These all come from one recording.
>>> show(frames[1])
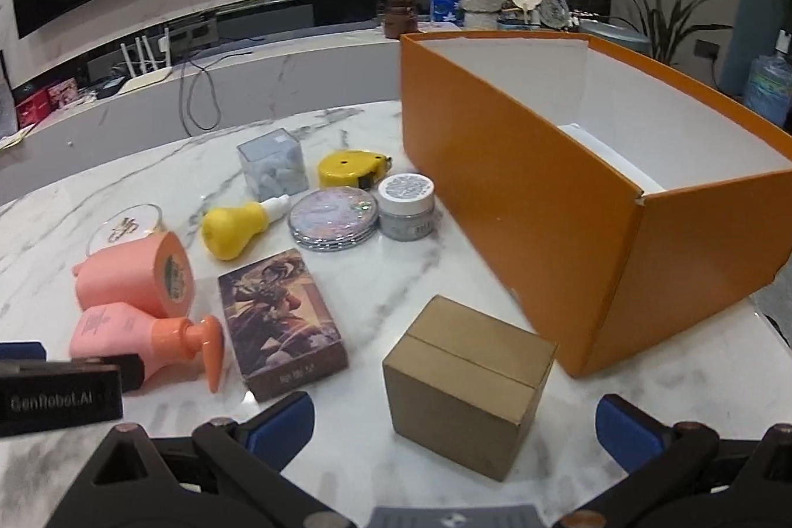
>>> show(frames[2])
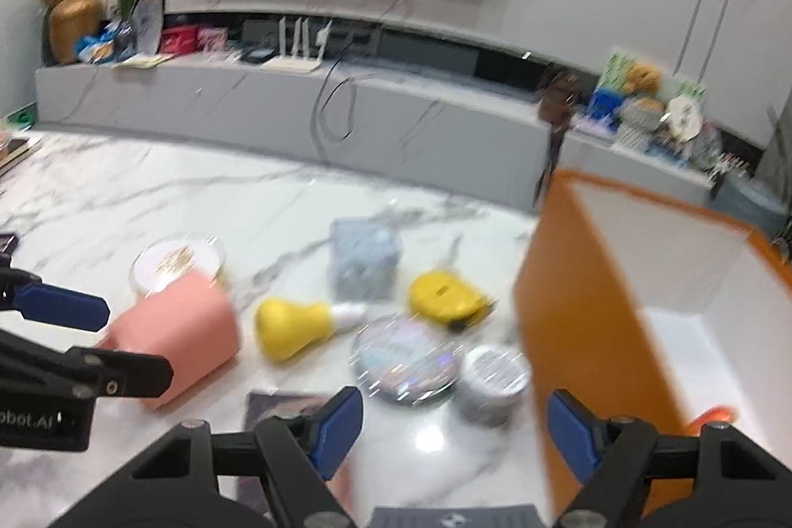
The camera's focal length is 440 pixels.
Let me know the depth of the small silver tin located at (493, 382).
9.8 inches.

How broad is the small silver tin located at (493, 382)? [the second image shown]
1.5 inches.

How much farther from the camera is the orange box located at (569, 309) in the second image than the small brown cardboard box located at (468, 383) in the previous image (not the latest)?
3.7 inches.

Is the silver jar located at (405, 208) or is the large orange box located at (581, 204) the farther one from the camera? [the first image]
The silver jar.

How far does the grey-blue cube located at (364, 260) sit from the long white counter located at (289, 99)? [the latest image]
50.8 inches.

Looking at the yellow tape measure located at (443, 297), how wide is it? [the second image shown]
2.2 inches.

